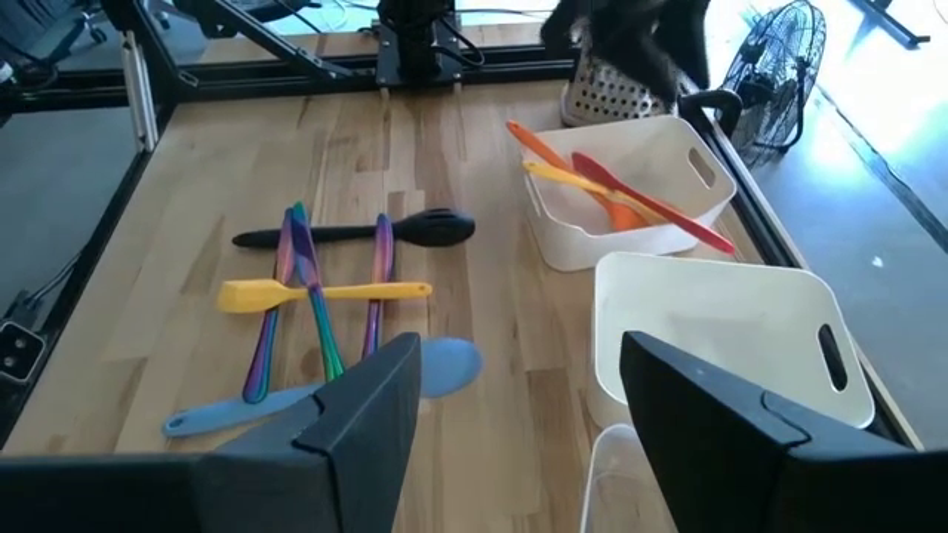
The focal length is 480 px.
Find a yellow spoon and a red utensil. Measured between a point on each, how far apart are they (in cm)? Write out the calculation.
Yellow spoon: at (248, 295), depth ≈ 45.9 cm
Red utensil: at (587, 165), depth ≈ 53.6 cm
Difference in the image plane ≈ 37.1 cm
Depth difference = 53.6 − 45.9 = 7.7 cm
Straight-line distance = √(difference in the image plane² + depth difference²) = √(37.1² + 7.7²) = 37.9 cm
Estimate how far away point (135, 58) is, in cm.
62.6
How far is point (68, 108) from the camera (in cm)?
70.2
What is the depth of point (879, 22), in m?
2.69
